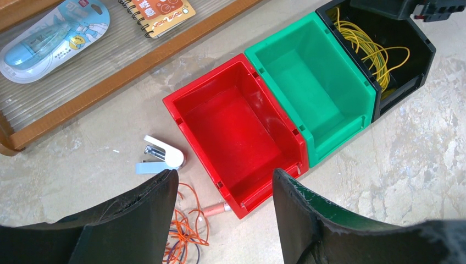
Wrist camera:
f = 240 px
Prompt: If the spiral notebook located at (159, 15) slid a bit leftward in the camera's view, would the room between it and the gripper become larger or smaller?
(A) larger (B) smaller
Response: A

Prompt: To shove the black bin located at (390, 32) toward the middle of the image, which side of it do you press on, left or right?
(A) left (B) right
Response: B

